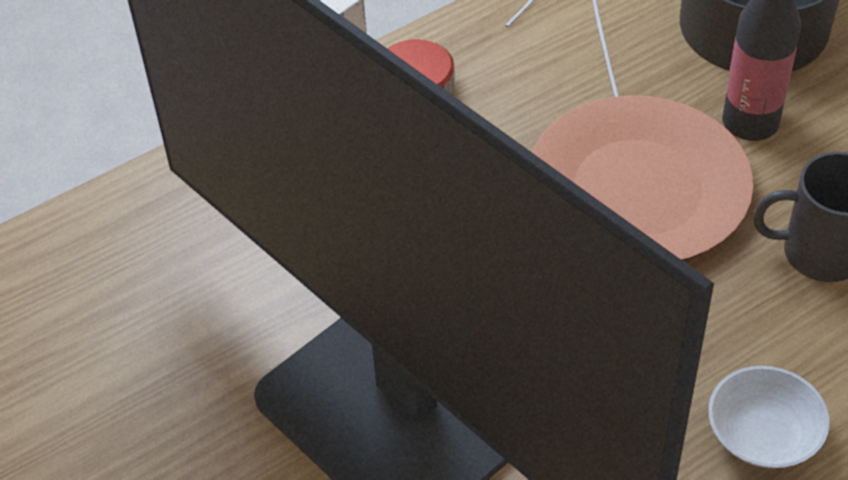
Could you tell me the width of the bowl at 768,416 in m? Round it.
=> 0.1 metres.
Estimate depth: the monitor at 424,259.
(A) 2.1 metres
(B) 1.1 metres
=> B
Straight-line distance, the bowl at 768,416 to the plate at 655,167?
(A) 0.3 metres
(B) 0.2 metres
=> A
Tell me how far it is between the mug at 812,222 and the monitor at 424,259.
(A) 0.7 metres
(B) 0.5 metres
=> B
